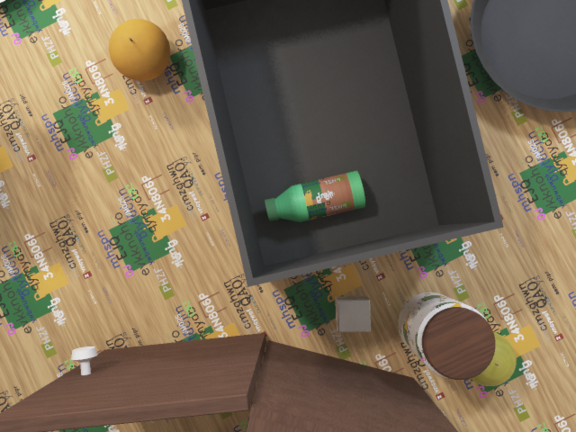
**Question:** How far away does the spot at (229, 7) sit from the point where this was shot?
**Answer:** roughly 31.1 inches

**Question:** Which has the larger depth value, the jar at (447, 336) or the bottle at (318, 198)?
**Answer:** the bottle

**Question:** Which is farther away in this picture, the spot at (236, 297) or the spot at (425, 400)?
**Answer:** the spot at (236, 297)

